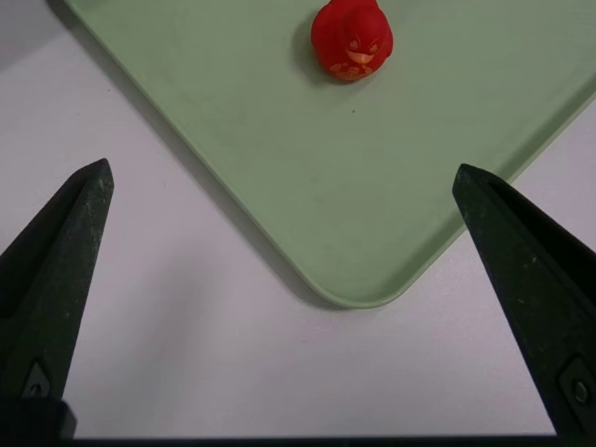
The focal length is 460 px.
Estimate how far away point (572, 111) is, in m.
0.277
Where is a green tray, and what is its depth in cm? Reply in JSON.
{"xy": [522, 23], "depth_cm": 29.3}
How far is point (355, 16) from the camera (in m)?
0.237
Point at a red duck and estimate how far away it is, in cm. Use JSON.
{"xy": [351, 28], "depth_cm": 23.7}
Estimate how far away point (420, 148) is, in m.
0.260
